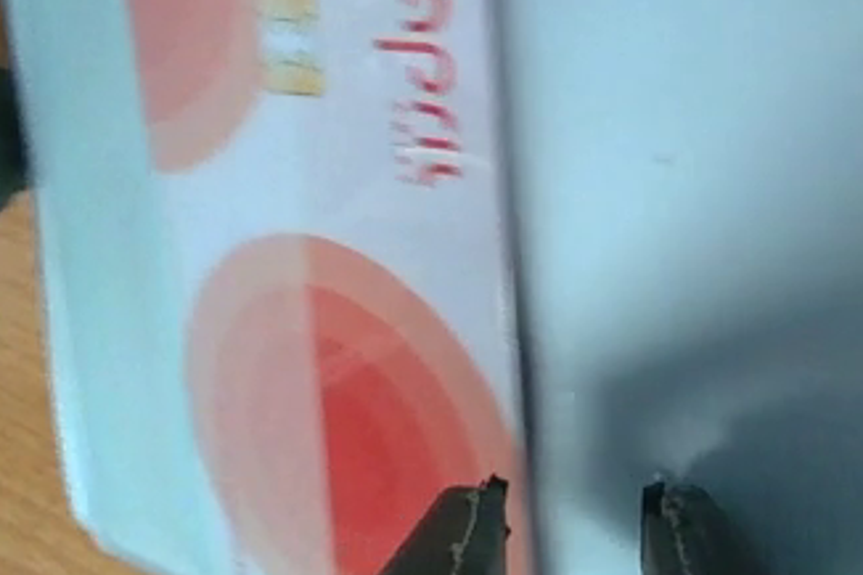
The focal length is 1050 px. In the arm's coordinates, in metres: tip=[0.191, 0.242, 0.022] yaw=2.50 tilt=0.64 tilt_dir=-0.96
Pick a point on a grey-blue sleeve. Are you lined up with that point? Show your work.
Grey-blue sleeve: at (814, 237)
Going straight down, the gripper lands at: (602, 518)
Error right in the image ≈ 0.020 m
Error up in the image ≈ 0.032 m
Image right, in the arm's axes = (cos(yaw), sin(yaw)) = (cos(2.50), sin(2.50)) = (-0.801, 0.598)
Image up, in the arm's axes = (-sin(yaw), cos(yaw)) = (-0.598, -0.801)
Move = error right * image right + error up * image up = 0.020 * (-0.801, 0.598) + 0.032 * (-0.598, -0.801) = (-0.035, -0.014) m
Goal = tip + move = (0.191, 0.242) + (-0.035, -0.014) = (0.156, 0.228) m
Distance to move = sqrt((-0.035)^2 + (-0.014)^2) = 0.038 m
Lined up (within 0.02 m)? 0.038 >= 0.02, so no
